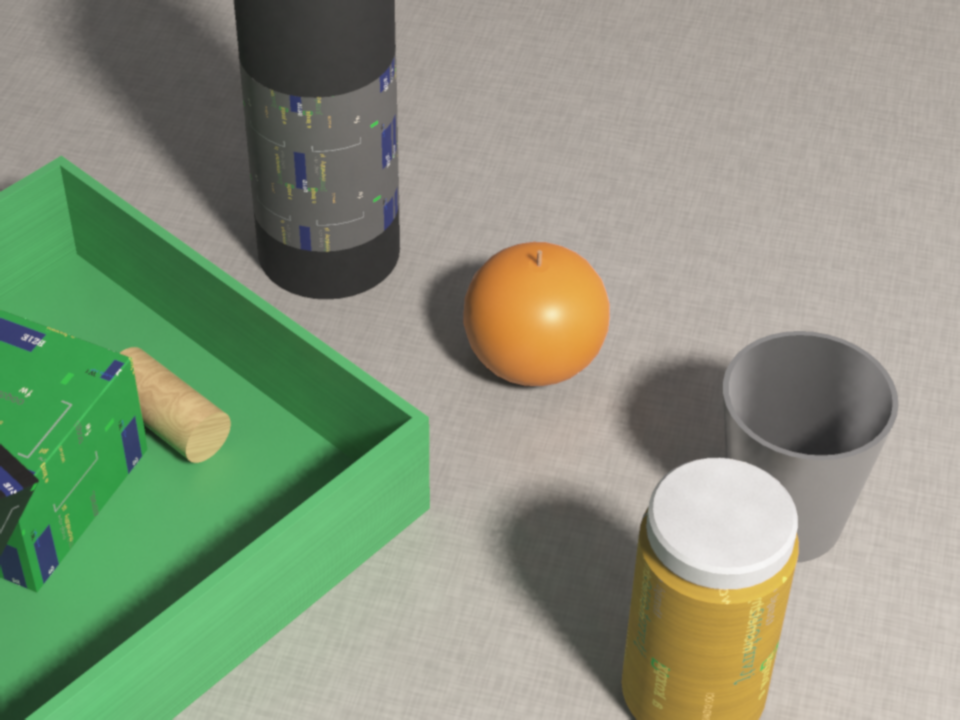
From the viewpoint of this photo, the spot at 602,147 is 126.2 cm away.
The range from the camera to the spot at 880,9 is 137.0 cm.
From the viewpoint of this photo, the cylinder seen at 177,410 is 105.3 cm away.
